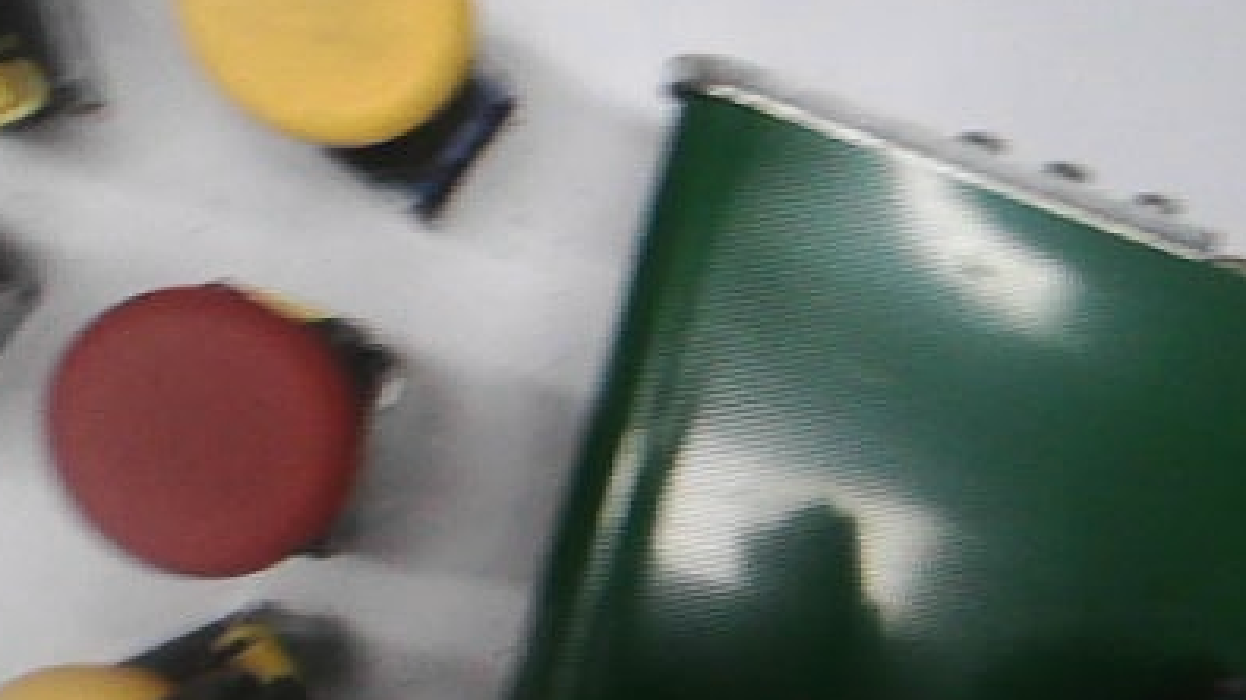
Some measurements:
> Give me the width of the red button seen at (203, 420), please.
Approximately 1.5 inches.
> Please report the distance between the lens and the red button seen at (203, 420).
Approximately 7.9 inches.
